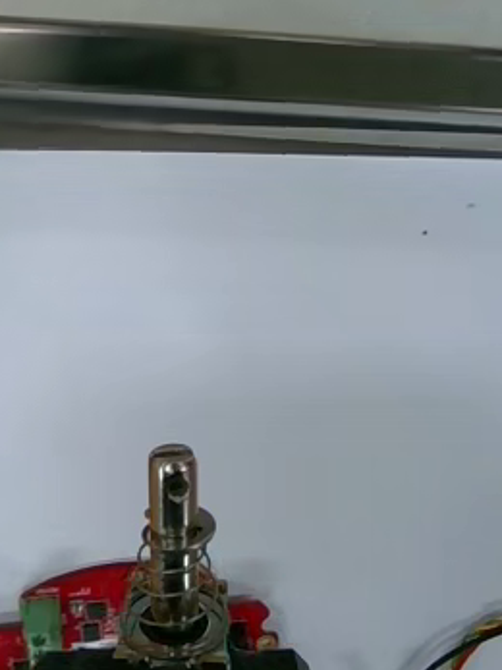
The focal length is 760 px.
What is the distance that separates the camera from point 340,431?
0.204m

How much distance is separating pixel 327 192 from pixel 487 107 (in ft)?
0.138

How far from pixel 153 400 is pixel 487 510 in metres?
0.106

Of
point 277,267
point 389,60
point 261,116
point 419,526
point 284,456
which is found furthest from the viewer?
point 419,526

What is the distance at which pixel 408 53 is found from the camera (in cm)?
13.5

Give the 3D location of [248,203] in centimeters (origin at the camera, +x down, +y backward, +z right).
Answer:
(-3.0, -17.2, -0.1)

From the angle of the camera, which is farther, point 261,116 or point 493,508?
point 493,508

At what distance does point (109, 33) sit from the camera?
12.3 cm

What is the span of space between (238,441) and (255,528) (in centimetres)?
3.0

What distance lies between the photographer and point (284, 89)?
0.134 meters

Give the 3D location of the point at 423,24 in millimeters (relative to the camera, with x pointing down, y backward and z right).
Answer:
(-67, -165, 37)

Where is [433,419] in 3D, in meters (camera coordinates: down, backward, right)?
(0.023, -0.209, 0.048)

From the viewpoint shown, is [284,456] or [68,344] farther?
[284,456]

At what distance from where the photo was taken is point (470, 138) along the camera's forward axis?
0.176 meters

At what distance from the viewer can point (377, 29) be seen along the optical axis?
0.163 meters

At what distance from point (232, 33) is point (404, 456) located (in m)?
0.127

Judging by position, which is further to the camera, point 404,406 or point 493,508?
point 493,508

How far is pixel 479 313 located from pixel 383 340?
0.025 metres

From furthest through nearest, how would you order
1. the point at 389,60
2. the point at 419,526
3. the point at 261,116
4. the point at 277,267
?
the point at 419,526
the point at 277,267
the point at 261,116
the point at 389,60

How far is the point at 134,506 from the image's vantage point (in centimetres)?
20.1

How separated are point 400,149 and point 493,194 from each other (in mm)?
27

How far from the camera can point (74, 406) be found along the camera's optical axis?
0.604ft

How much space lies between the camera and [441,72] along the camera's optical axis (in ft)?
0.453
